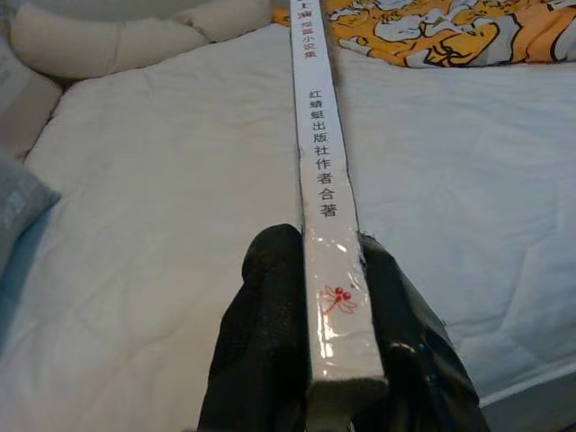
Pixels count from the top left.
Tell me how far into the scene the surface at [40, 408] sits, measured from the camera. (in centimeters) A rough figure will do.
30 centimetres
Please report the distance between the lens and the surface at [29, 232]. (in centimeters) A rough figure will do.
50 centimetres
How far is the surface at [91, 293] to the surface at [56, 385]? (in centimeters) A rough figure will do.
9 centimetres
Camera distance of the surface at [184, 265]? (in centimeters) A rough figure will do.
39 centimetres
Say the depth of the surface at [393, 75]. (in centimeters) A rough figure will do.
70 centimetres
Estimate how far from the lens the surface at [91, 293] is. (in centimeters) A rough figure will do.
38 centimetres
